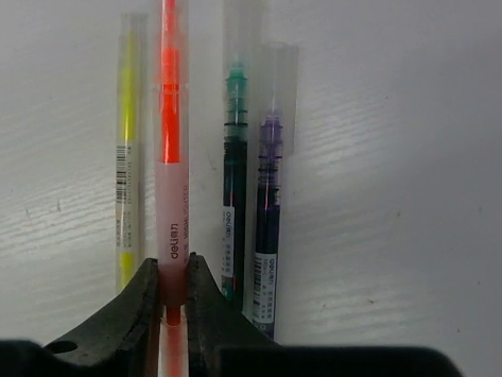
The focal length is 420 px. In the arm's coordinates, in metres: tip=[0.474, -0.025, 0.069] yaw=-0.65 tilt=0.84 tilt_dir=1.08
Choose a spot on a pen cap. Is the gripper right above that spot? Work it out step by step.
Pen cap: pixel (279, 55)
Spot straight below the gripper: (176, 266)
Offset right in the picture ≈ 0.037 m
Offset up in the picture ≈ 0.080 m
Picture right, in the arm's axes = (cos(yaw), sin(yaw)) = (cos(-0.65), sin(-0.65)) = (0.796, -0.605)
Picture up, in the arm's axes = (-sin(yaw), cos(yaw)) = (0.605, 0.796)
Move = offset right × picture right + offset up × picture up = 0.037 × (0.796, -0.605) + 0.080 × (0.605, 0.796) = (0.078, 0.041) m
Target = tip + move = (0.474, -0.025) + (0.078, 0.041) = (0.552, 0.016) m
Length of the move = √(0.078² + 0.041²) = 0.088 m
Lined up (within 0.02 m)? 0.088 ≥ 0.02, so no
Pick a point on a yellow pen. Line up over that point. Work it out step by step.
Yellow pen: pixel (133, 23)
Spot straight below the gripper: (176, 266)
Offset right in the picture ≈ -0.024 m
Offset up in the picture ≈ 0.097 m
Picture right, in the arm's axes = (cos(yaw), sin(yaw)) = (cos(-0.65), sin(-0.65)) = (0.796, -0.605)
Picture up, in the arm's axes = (-sin(yaw), cos(yaw)) = (0.605, 0.796)
Move = offset right × picture right + offset up × picture up = -0.024 × (0.796, -0.605) + 0.097 × (0.605, 0.796) = (0.040, 0.092) m
Target = tip + move = (0.474, -0.025) + (0.040, 0.092) = (0.514, 0.067) m
Length of the move = √(0.040² + 0.092²) = 0.100 m
Lined up before the move (within 0.02 m)? 0.100 ≥ 0.02, so no
